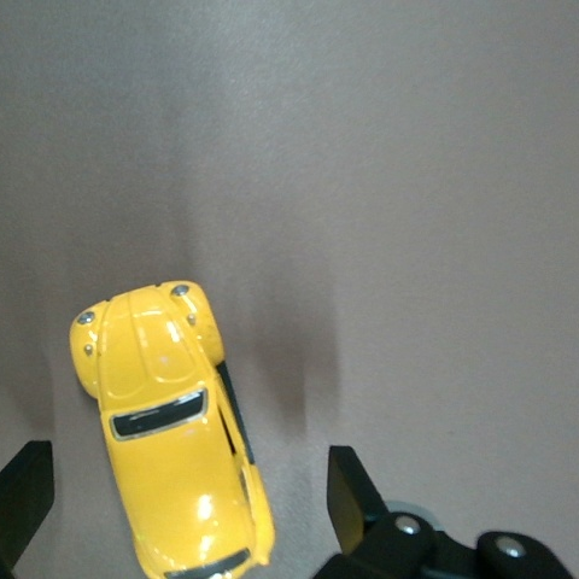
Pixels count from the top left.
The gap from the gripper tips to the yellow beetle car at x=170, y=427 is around 38mm.
